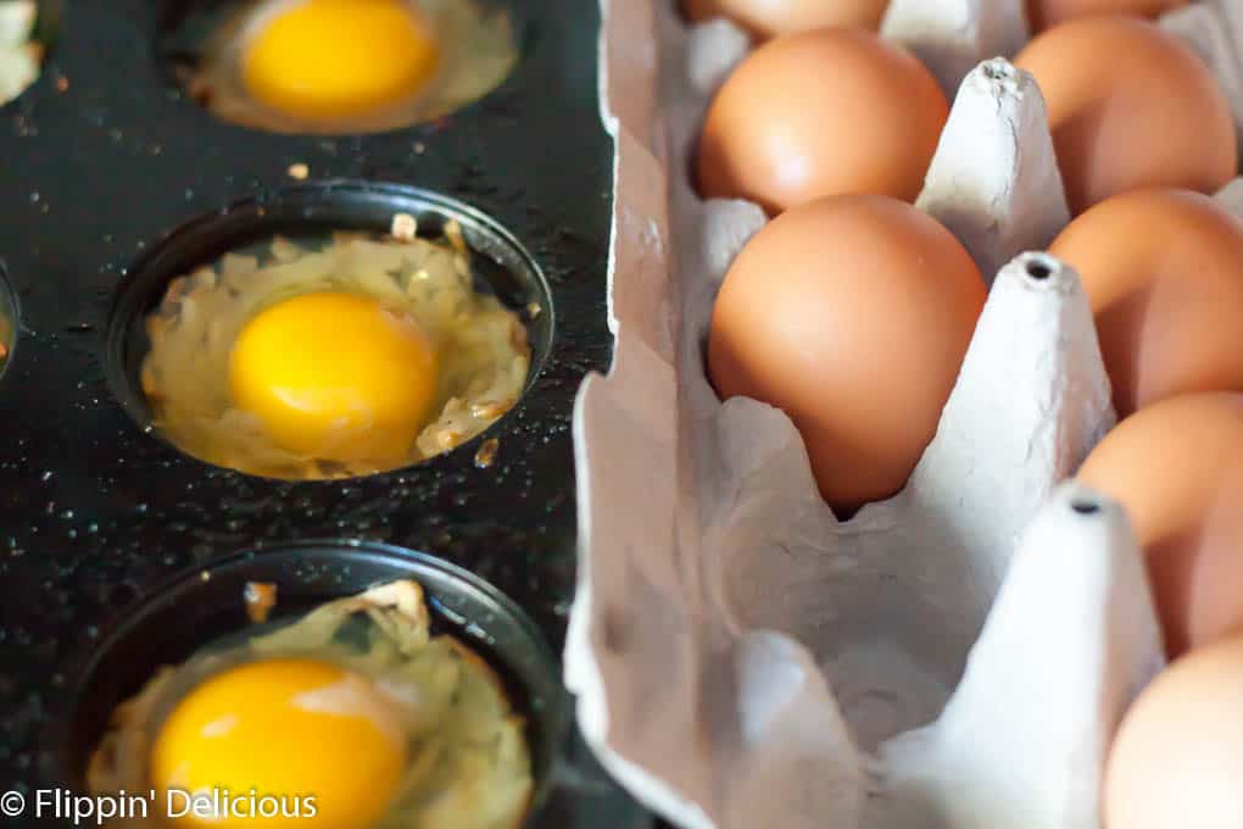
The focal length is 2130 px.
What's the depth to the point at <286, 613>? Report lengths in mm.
337 millimetres
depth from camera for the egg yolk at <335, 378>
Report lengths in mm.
365 millimetres
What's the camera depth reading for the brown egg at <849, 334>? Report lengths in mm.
330 millimetres
